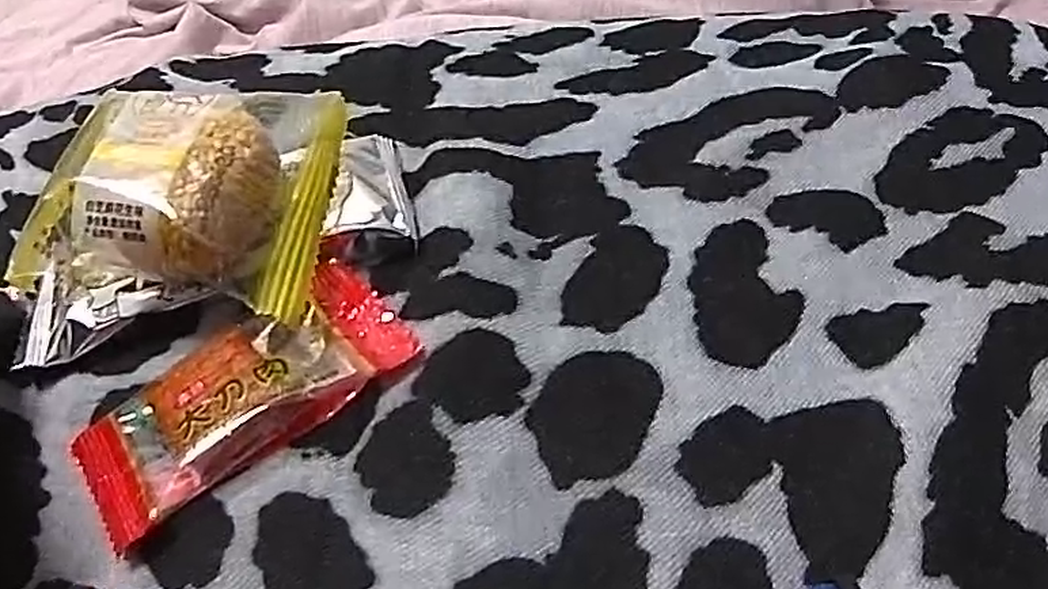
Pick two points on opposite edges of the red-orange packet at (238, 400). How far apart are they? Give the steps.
Physical span ≈ 6.8 cm
Edge pixels: (96, 500), (382, 300)
Span in pixels = √((382 − 96)² + (500 − 300)²) = 349 px
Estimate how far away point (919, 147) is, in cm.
17.5
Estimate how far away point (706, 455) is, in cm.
13.6
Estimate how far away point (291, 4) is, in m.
0.575
